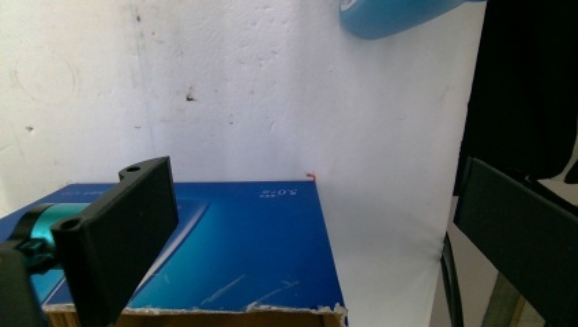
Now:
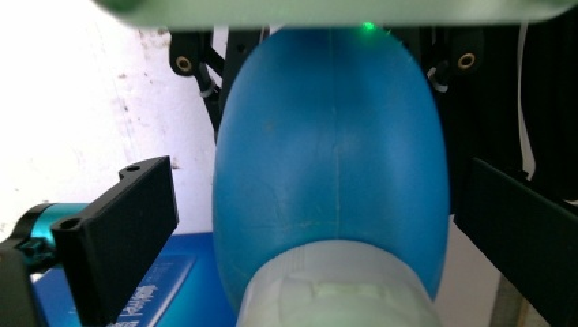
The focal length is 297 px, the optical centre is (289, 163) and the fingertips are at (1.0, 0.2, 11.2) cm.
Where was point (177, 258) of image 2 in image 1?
[188, 202]
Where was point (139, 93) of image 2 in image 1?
[156, 0]
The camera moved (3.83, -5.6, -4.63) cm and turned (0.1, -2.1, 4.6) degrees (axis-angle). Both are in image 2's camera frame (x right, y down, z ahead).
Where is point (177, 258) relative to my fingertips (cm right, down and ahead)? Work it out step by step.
Same point in image 1: (188, 202)
Lens distortion: small
Without the rotation = (188, 202) rotated by (-0.1, 2.1, -4.6) degrees = (203, 210)
Shift in y = 210 − 258 = -48 px
Pixels from centre = 210 − 163 = 47 px
Depth = (focal length × move down − pixels from centre × move ahead) / shift = (297 × (-5.6) − 47 × (-4.63)) / (-48) = (-1663.2 − (-217.61)) / (-48) = -1445.59 / (-48) = 30.1 cm
Right of the camera = (x − centre x) × depth / focal length = (177 − 289) × 30.1 / 297 = -11.4 cm
Down from the camera = (y − centre y) × depth / focal length = (258 − 163) × 30.1 / 297 = 9.6 cm
Offset = (right, down, depth) − fingertips = (-11.4, 9.6, 30.1) − (1.0, 0.2, 11.2) = (-12.4, 9.4, 18.9) cm
Between the fingers? no
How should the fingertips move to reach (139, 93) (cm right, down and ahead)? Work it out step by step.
Same point in image 1: (156, 0)
Lens distortion: small
Without the rotation = (156, 0) rotated by (-0.1, 2.1, -4.6) degrees = (157, 14)
Shift in y = 14 − 93 = -79 px
Pixels from centre = 14 − 163 = -149 px
Depth = (focal length × move down − pixels from centre × move ahead) / shift = (297 × (-5.6) − (-149) × (-4.63)) / (-79) = (-1663.2 − 689.87) / (-79) = -2353.07 / (-79) = 29.8 cm
Right of the camera = (x − centre x) × depth / focal length = (139 − 289) × 29.8 / 297 = -15.1 cm
Down from the camera = (y − centre y) × depth / focal length = (93 − 163) × 29.8 / 297 = -7.0 cm
Offset = (right, down, depth) − fingertips = (-15.1, -7.0, 29.8) − (1.0, 0.2, 11.2) = (-16.1, -7.2, 18.6) cm
Between the fingers? no
